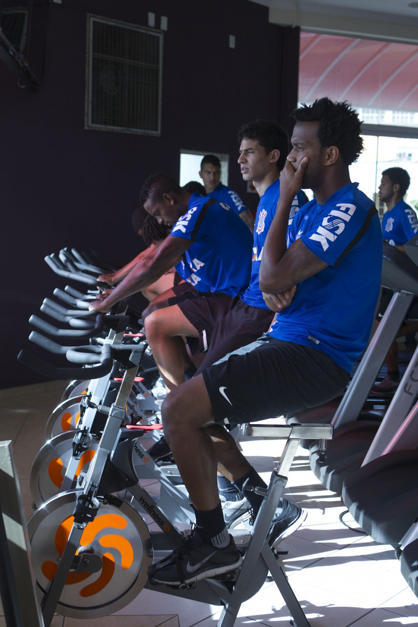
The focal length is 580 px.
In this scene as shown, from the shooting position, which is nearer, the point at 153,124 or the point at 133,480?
the point at 133,480

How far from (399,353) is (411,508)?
4.92 meters

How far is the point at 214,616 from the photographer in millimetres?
2042

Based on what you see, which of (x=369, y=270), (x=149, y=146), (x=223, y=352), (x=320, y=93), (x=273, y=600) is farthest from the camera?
(x=320, y=93)

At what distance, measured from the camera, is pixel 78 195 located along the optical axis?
539 centimetres

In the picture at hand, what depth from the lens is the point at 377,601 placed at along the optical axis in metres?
2.11

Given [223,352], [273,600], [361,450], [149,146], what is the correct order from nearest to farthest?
[273,600], [223,352], [361,450], [149,146]

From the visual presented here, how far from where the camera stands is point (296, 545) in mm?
2545

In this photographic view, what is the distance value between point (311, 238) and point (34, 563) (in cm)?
130

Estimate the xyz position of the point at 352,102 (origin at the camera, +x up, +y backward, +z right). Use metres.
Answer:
(2.67, -7.41, 1.82)

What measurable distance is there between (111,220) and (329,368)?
4230mm

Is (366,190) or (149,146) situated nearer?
(149,146)

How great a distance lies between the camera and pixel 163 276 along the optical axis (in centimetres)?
476

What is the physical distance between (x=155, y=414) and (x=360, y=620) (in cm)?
217

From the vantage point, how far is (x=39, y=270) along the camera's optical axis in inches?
203

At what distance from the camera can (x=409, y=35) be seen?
7485 millimetres

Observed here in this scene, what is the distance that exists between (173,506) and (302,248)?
1191 millimetres

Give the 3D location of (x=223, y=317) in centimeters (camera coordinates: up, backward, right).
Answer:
(-2, -271, 7)

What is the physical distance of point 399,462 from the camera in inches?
101

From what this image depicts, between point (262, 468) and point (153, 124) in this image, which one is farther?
point (153, 124)

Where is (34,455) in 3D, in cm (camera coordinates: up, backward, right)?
(-85, -348, -104)

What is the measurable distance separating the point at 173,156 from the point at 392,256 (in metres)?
3.83

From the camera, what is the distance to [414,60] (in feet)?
25.3
